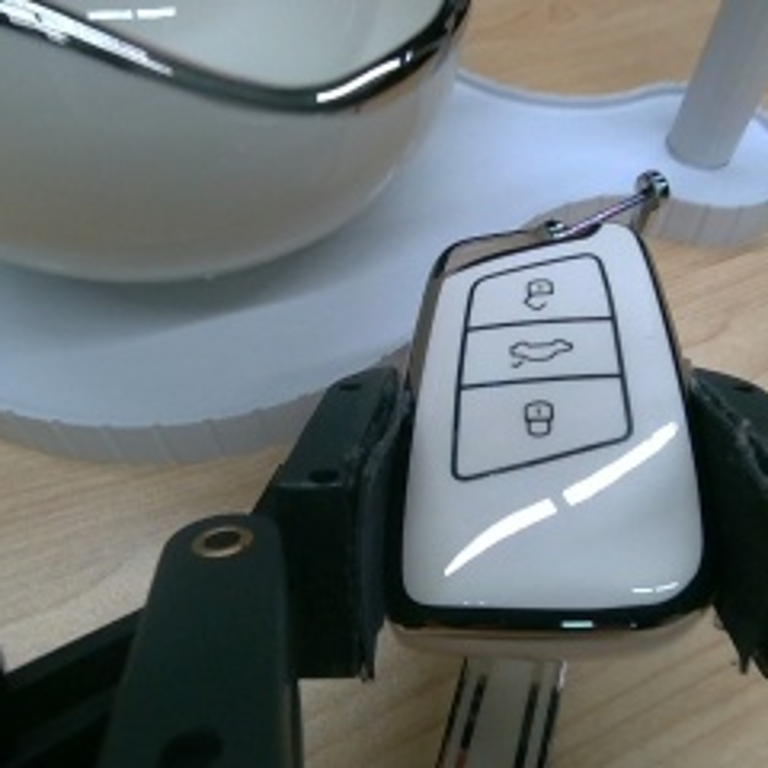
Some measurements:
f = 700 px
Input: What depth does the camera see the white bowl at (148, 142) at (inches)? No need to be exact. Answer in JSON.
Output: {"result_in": 4}
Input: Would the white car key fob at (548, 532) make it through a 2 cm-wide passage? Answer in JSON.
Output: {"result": false}
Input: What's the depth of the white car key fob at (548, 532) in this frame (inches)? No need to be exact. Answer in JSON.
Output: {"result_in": 3}
